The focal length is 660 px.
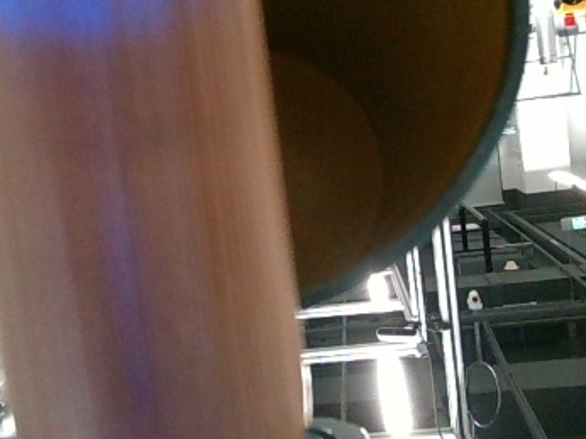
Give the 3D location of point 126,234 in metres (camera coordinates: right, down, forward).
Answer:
(-0.019, 0.002, 0.073)

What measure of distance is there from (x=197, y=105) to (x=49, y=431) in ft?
0.149

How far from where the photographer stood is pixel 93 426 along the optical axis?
0.267 feet

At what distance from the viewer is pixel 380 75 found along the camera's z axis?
13.9 cm

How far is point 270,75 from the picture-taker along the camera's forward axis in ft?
0.546

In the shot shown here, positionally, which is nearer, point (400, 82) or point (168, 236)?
point (168, 236)

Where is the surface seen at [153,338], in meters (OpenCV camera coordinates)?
(-0.016, 0.014, 0.077)

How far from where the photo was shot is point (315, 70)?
161 mm

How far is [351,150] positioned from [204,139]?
85 millimetres

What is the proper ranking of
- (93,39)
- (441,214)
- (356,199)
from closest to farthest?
(93,39)
(441,214)
(356,199)

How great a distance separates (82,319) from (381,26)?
0.275ft

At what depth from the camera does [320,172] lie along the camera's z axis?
0.157 m

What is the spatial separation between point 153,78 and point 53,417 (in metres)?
0.044

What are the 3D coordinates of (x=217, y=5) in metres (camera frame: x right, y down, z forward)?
(-0.008, -0.024, 0.072)

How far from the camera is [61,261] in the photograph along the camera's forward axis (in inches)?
2.91

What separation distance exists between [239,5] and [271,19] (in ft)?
0.274

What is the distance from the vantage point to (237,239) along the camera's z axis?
7.7cm

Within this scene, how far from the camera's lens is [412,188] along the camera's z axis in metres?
0.130

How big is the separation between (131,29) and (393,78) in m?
0.077

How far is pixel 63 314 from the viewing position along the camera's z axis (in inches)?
2.99

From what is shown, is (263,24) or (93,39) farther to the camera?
(263,24)

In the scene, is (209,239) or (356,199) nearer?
(209,239)

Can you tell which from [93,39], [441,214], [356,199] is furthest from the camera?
[356,199]
